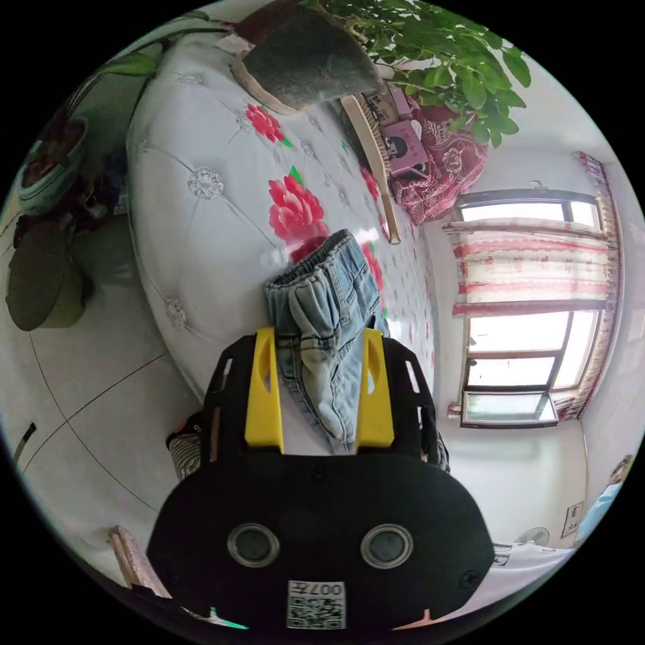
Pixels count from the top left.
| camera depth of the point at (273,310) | 156 millimetres. |
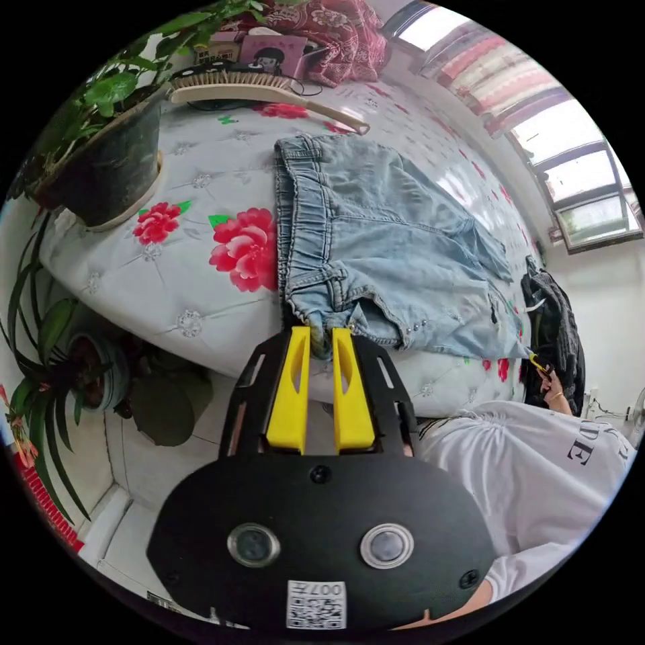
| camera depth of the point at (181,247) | 183 millimetres. |
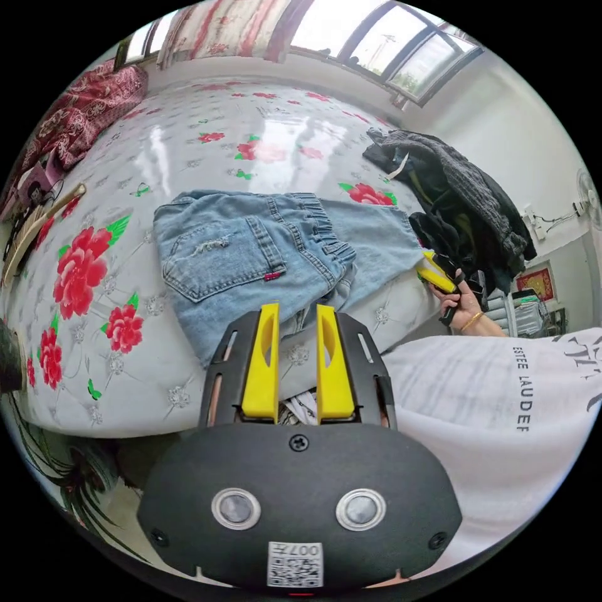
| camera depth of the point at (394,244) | 411 millimetres. |
